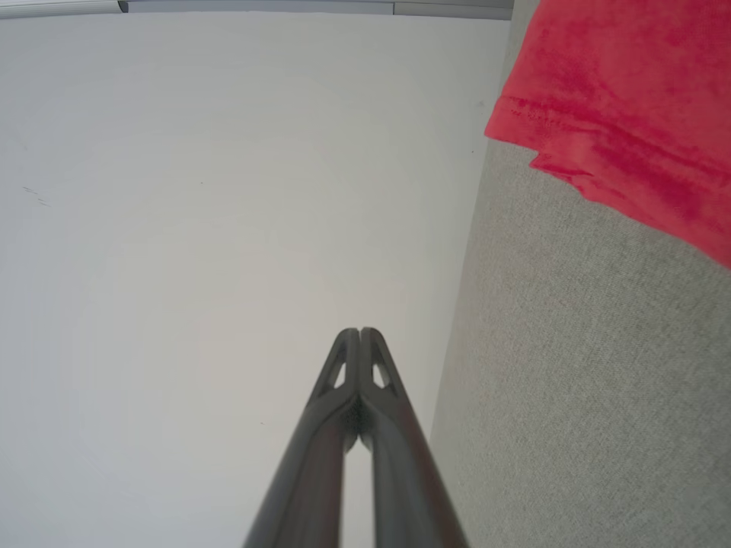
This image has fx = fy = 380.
Give me the depth of point (36,431). In centimeters, please. Roughly is fine. 69
In this photo, does the garment @ (669,114) lie less than 17 cm from the point the shot was taken from? Reply YES or NO. YES
Determine whether point (191,385) is positioned farther from the camera than point (428,141). Reply YES or NO. YES
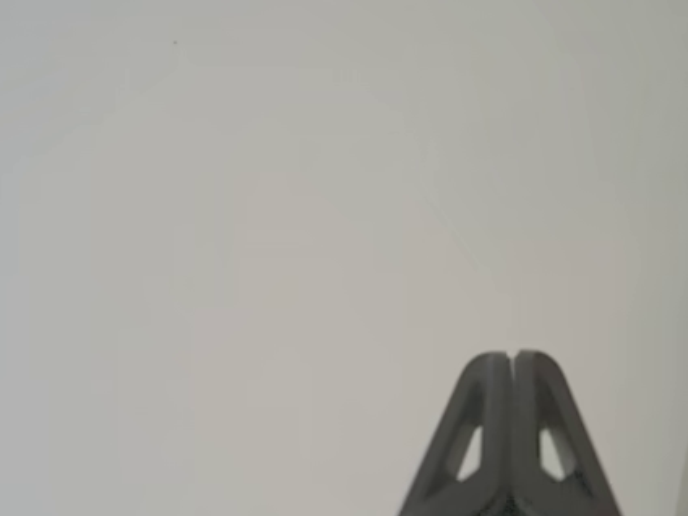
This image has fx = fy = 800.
Give me the depth of point (25,227). In centimeters, please. Roughly is fine. 66
In this photo, does point (377,338) lie less than 98 cm from the point the shot was taken from? Reply YES or NO. YES
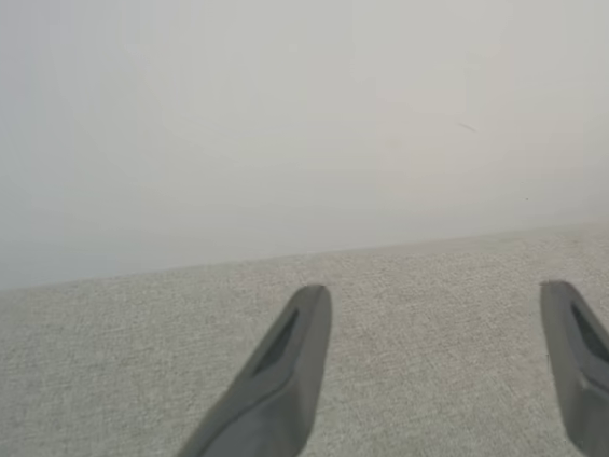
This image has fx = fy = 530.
Give me the depth of point (243,287). In centimeters, please. Roughly is fine. 30
In this photo, does point (60,434) lie less than 9 cm from the point the shot was taken from? Reply YES or NO. NO
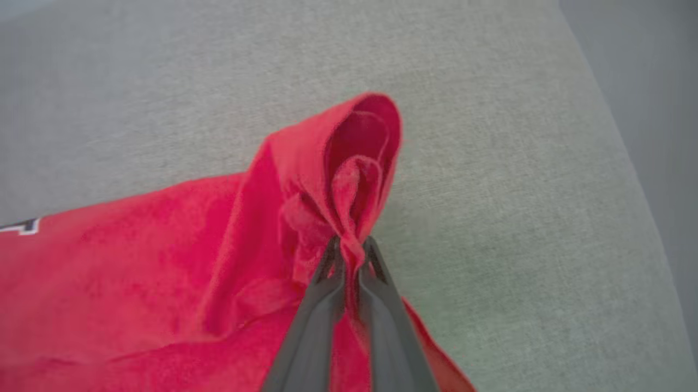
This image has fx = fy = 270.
Give me the depth of the garment @ (163,262). In centimeters, please. Roughly is fine. 15
In this photo, does point (164,335) lie less than 30 cm from the point the shot was taken from? Reply YES or NO. YES
